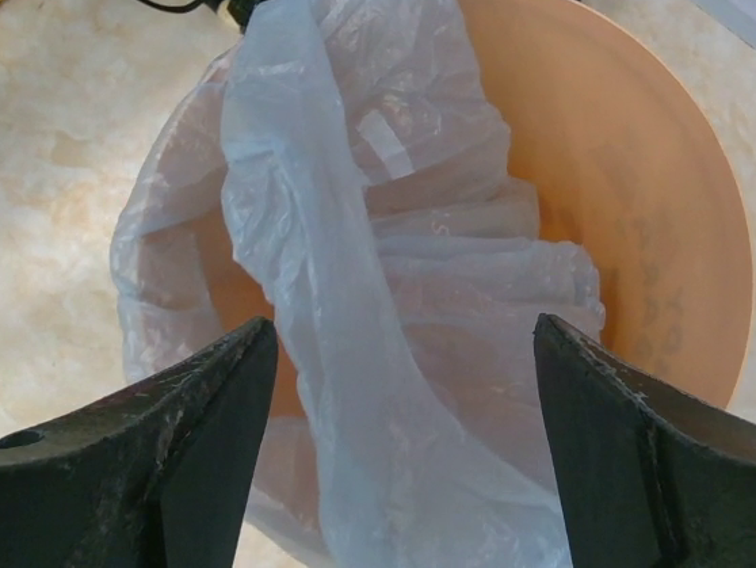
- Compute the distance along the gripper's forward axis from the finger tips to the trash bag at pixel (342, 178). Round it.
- 6 cm
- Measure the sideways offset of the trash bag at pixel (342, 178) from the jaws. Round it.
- 2 cm to the left
